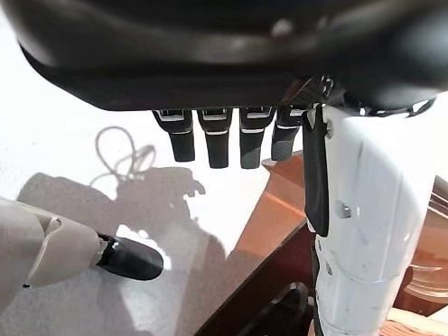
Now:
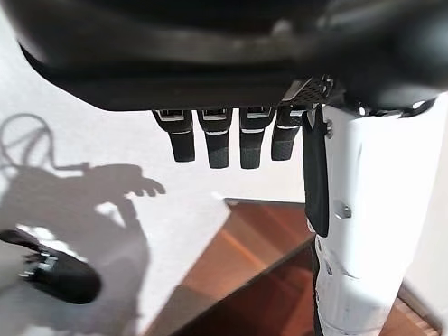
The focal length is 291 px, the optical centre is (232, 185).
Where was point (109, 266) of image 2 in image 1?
[167, 243]
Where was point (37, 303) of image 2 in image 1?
[114, 285]
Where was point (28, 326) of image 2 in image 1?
[111, 304]
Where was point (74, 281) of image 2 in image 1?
[139, 260]
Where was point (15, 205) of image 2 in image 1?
[76, 204]
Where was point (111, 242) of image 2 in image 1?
[164, 222]
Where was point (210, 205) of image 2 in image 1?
[249, 171]
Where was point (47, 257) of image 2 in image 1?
[111, 244]
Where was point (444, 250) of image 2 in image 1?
out of view
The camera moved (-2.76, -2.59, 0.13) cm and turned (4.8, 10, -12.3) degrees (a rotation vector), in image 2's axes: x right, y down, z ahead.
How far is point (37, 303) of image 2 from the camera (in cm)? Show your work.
Same point in image 1: (114, 285)
Lens distortion: small
With the camera's turn undone = (114, 285) rotated by (-4.8, -10, 12.3) degrees = (20, 287)
Shift in x = 20 - 37 = -17 px
Pixels from centre = 20 - 232 = -212 px
Depth = (focal length * move right - pixels from centre * move ahead) / shift = (291 * (-2.76) - (-212) * 0.13) / (-17) = (-803.16 - (-27.56)) / (-17) = -775.6 / (-17) = 45.6 cm
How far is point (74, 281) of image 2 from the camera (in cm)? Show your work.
Same point in image 1: (139, 260)
Lens distortion: small
With the camera's turn undone = (139, 260) rotated by (-4.8, -10, 12.3) degrees = (58, 264)
Shift in y = 264 - 281 = -17 px
Pixels from centre = 264 - 185 = 79 px
Depth = (focal length * move down - pixels from centre * move ahead) / shift = (291 * (-2.59) - 79 * 0.13) / (-17) = (-753.69 - 10.27) / (-17) = -763.96 / (-17) = 44.9 cm
